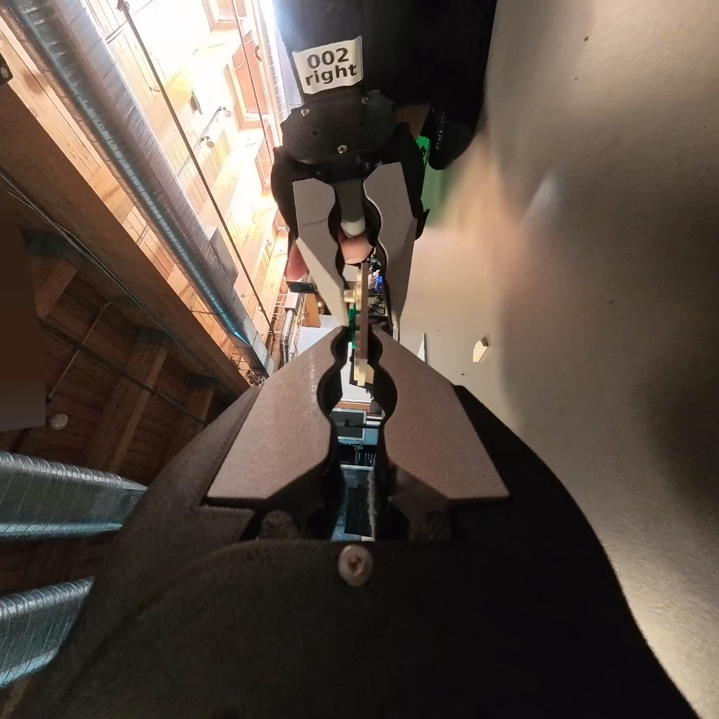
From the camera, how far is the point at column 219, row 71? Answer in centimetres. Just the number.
389.2

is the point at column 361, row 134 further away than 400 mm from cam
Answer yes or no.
No

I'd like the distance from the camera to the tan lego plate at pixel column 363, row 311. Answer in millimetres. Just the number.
128

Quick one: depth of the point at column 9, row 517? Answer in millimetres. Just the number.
1731

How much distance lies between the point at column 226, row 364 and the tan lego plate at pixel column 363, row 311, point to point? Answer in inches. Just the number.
180.0

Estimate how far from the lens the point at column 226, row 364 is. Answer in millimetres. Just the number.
4290

